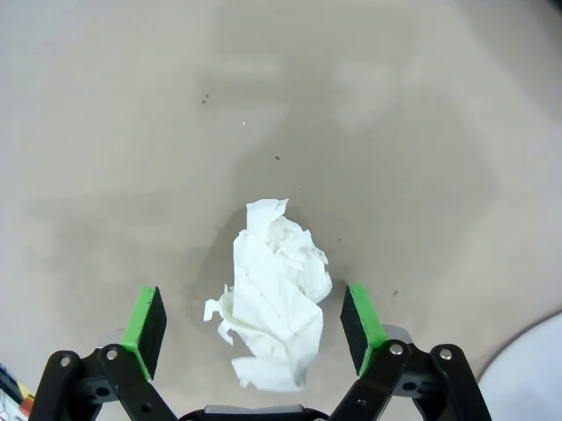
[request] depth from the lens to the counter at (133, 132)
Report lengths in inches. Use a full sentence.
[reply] The counter at (133, 132) appears at a camera distance of 4.7 inches.
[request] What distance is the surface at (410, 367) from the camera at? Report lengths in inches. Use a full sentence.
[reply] From where the picture was taken, the surface at (410, 367) is about 3.5 inches away.
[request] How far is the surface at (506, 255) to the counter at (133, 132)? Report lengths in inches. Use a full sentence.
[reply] The actual distance between the surface at (506, 255) and the counter at (133, 132) is close to 7.3 inches.
